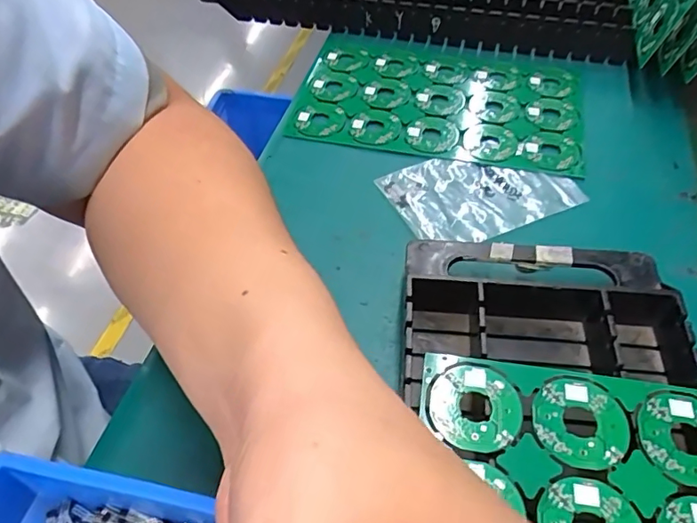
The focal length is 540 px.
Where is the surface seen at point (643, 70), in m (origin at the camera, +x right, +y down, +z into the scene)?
(0.236, -0.153, 0.431)

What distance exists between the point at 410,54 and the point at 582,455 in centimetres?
36.9

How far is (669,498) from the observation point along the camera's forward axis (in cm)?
20.8

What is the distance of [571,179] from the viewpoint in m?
0.367

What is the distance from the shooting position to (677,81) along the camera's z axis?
1.332 feet

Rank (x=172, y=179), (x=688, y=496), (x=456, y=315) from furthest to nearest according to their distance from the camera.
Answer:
(x=456, y=315)
(x=172, y=179)
(x=688, y=496)

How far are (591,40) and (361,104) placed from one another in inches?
7.97

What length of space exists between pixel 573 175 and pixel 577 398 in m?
0.188

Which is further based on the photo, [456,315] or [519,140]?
[519,140]

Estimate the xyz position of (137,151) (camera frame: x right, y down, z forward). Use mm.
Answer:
(-112, -58, 284)

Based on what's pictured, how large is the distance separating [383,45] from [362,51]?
0.067 ft

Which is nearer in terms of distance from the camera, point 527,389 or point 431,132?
point 527,389

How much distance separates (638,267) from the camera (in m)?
0.298

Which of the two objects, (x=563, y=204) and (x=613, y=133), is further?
(x=613, y=133)

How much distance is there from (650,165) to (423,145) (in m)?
0.156

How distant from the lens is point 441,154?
389mm

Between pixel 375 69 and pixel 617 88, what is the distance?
0.195 meters

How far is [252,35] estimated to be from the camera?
2.641 metres

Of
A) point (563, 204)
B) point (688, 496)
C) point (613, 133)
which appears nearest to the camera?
point (688, 496)

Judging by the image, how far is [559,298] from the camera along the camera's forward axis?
0.282 m

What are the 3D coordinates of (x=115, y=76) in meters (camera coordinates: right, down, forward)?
(-0.119, -0.094, 0.274)

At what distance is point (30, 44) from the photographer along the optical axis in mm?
232

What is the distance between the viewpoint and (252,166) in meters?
0.291
